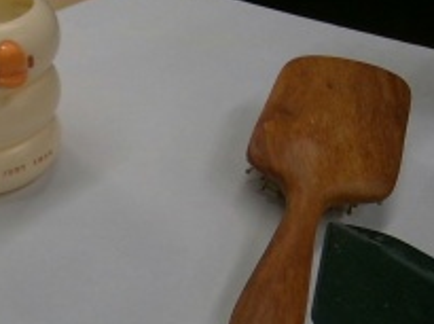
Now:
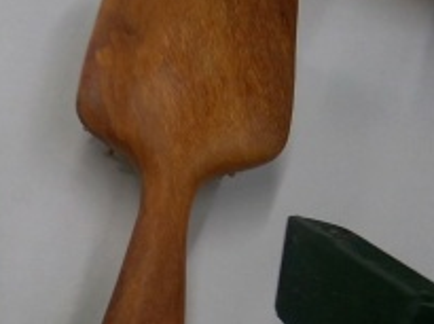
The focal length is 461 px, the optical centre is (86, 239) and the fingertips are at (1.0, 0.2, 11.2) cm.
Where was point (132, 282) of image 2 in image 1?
[278, 246]
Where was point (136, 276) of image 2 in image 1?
[281, 243]
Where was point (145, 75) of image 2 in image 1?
[296, 137]
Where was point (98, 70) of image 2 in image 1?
[264, 133]
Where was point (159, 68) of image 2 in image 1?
[307, 135]
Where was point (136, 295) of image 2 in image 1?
[280, 253]
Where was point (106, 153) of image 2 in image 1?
[259, 190]
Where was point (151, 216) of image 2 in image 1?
[293, 214]
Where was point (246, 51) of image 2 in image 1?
[368, 133]
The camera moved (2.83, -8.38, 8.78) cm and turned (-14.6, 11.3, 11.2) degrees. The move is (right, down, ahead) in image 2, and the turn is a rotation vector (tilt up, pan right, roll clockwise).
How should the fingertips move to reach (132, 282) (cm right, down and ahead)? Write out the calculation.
Same point in image 1: (278, 246)
Lens distortion: small
Corrected for the turn = (278, 246) rotated by (14.6, -11.3, -11.2) degrees = (170, 101)
Disparity in y = 101 − 282 = -181 px
Pixels from centre = 101 − 239 = -138 px
Depth = (focal length × move down − pixels from centre × move ahead) ÷ disparity = (461 × (-8.38) − (-138) × 8.78) ÷ (-181) = (-3863.18 − (-1211.64)) ÷ (-181) = -2651.54 ÷ (-181) = 14.6 cm
Right of the camera = (x − centre x) × depth ÷ focal length = (132 − 86) × 14.6 ÷ 461 = 1.5 cm
Down from the camera = (y − centre y) × depth ÷ focal length = (282 − 239) × 14.6 ÷ 461 = 1.4 cm
Offset = (right, down, depth) − fingertips = (1.5, 1.4, 14.6) − (1.0, 0.2, 11.2) = (0.5, 1.2, 3.4) cm
Between the fingers? no
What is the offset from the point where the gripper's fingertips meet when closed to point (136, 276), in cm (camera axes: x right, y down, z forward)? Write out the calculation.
Same point in image 1: (281, 243)
Lens distortion: small
Corrected for the turn = (281, 243) rotated by (14.6, -11.3, -11.2) degrees = (172, 98)
Disparity in y = 98 − 276 = -178 px
Pixels from centre = 98 − 239 = -141 px
Depth = (focal length × move down − pixels from centre × move ahead) ÷ disparity = (461 × (-8.38) − (-141) × 8.78) ÷ (-178) = (-3863.18 − (-1237.98)) ÷ (-178) = -2625.2 ÷ (-178) = 14.7 cm
Right of the camera = (x − centre x) × depth ÷ focal length = (136 − 86) × 14.7 ÷ 461 = 1.6 cm
Down from the camera = (y − centre y) × depth ÷ focal length = (276 − 239) × 14.7 ÷ 461 = 1.2 cm
Offset = (right, down, depth) − fingertips = (1.6, 1.2, 14.7) − (1.0, 0.2, 11.2) = (0.6, 1.0, 3.5) cm
Between the fingers? no
